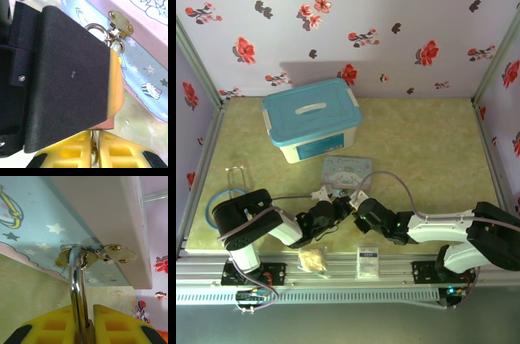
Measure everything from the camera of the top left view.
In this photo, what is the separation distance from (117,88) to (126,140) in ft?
0.101

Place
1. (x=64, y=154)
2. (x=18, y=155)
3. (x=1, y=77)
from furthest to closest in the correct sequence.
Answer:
(x=18, y=155) → (x=64, y=154) → (x=1, y=77)

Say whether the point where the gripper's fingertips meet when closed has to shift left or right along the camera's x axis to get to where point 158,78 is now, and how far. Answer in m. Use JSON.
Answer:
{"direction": "right", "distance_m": 0.051}

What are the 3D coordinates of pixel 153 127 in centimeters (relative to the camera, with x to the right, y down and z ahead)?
(7.1, 4.4, 13.4)

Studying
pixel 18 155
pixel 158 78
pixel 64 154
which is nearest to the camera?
pixel 64 154

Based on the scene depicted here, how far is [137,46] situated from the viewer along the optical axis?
0.333 feet

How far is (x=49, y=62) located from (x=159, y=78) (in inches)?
3.42

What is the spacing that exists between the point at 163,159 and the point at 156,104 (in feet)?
0.171

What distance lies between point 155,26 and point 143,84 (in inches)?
2.01

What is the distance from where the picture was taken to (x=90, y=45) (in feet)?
0.203

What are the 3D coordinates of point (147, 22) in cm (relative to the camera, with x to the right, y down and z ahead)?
(4.2, -4.1, 8.8)

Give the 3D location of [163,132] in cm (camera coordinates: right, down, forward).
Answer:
(8.0, 4.9, 13.2)

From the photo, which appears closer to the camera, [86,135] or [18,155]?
[86,135]

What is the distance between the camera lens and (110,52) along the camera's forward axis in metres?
0.067

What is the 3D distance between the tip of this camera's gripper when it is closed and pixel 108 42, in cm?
7.3

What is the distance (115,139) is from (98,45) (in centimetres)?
5.2

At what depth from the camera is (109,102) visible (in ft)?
0.210

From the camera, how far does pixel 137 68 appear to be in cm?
11.6

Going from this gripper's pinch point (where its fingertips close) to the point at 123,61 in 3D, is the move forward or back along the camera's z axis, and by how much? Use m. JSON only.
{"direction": "forward", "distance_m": 0.031}

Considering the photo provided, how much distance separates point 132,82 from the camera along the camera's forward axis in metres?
0.133

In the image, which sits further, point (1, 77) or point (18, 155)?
point (18, 155)

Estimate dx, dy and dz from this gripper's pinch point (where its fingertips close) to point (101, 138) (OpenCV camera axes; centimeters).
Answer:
(0.3, -0.5, -1.5)

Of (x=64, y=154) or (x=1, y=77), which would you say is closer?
(x=1, y=77)

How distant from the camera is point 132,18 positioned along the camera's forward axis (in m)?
0.090

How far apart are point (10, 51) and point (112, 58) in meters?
0.044

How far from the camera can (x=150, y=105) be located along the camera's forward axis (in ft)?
0.431

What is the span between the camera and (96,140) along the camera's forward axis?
83 millimetres
